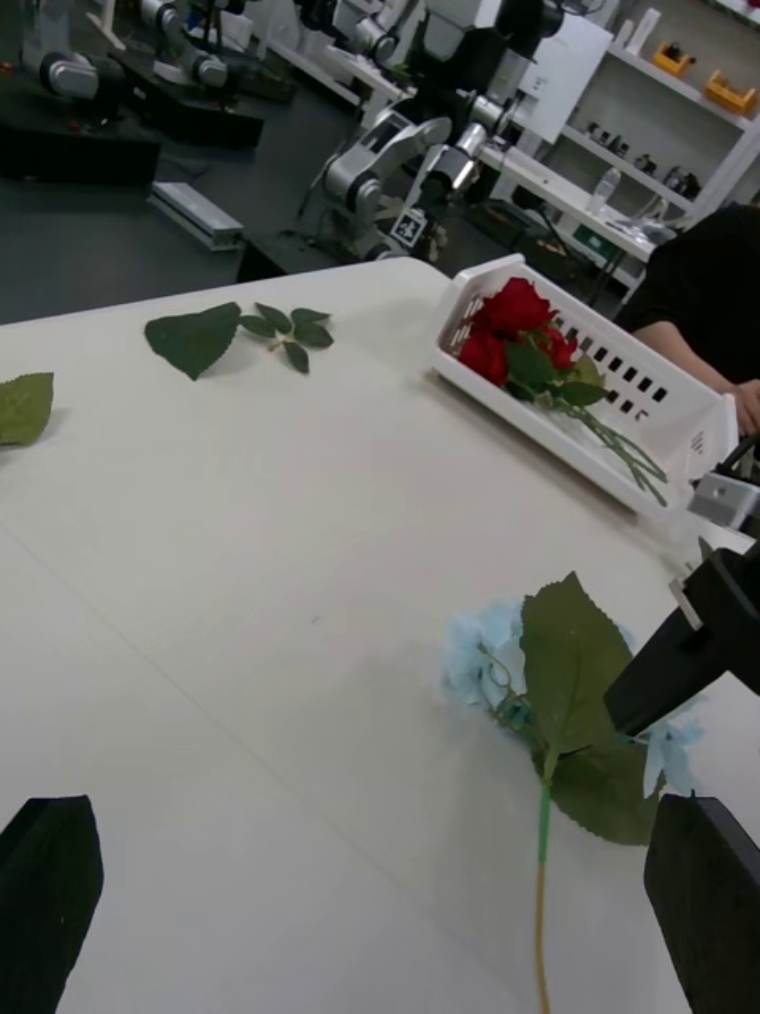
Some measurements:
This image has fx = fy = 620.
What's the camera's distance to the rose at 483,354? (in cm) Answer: Around 72.5 centimeters.
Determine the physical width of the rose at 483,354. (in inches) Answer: About 2.3 inches, judging by the image.
